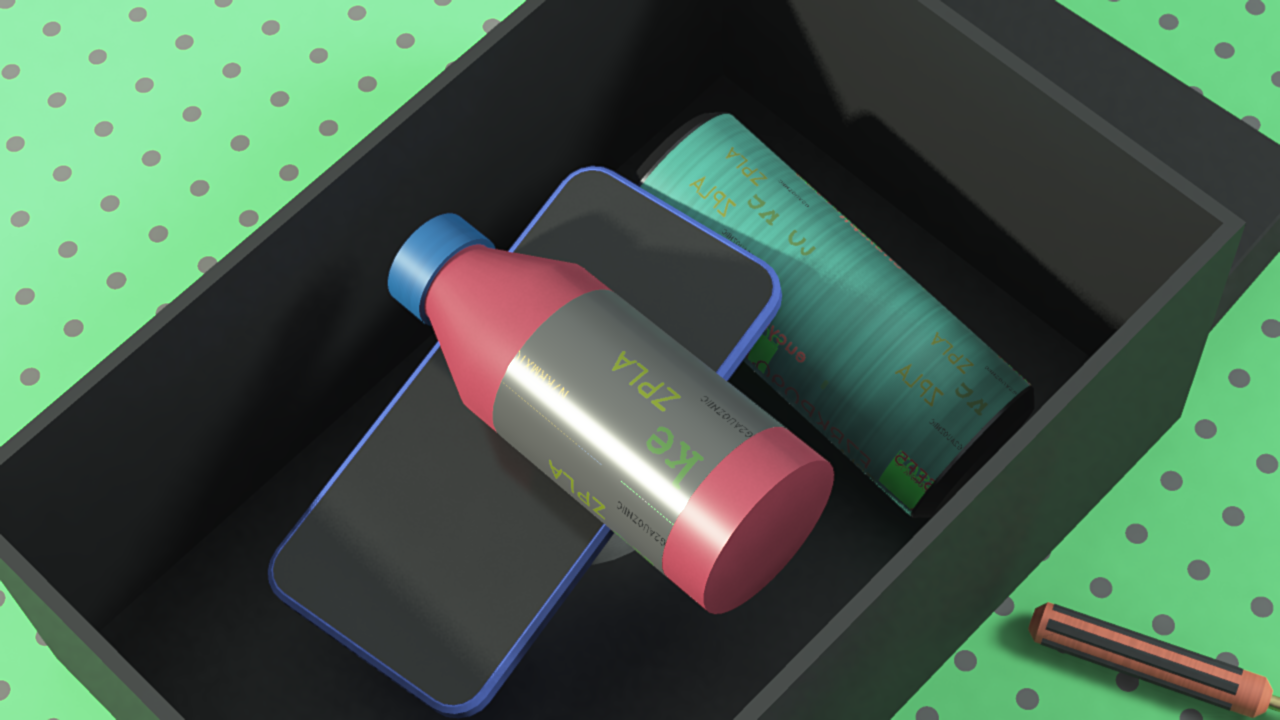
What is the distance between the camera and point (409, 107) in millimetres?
702

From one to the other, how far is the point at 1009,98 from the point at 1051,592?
0.154 meters

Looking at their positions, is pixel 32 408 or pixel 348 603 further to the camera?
pixel 32 408

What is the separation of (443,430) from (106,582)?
119mm

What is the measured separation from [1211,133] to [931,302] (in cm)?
12.2

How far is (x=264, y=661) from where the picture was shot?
0.751m

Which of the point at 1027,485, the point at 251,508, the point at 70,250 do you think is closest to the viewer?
the point at 1027,485

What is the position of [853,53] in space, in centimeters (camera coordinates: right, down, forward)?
(6.6, -9.5, 76.3)

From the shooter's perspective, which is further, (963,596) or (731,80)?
(731,80)

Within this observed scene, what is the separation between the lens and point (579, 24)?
74.3 centimetres

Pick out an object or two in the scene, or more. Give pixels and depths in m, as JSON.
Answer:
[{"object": "screwdriver", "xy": [1152, 660], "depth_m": 0.726}, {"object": "can", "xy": [847, 322], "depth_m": 0.718}]

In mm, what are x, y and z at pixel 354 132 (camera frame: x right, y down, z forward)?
(-98, -78, 843)

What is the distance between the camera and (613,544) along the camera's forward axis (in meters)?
0.751

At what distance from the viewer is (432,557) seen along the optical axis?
2.275 ft

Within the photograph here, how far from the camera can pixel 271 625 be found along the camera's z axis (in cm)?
75.6

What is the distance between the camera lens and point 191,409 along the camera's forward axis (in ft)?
2.340

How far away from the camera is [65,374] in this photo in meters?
0.804

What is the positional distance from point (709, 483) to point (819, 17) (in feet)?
0.638
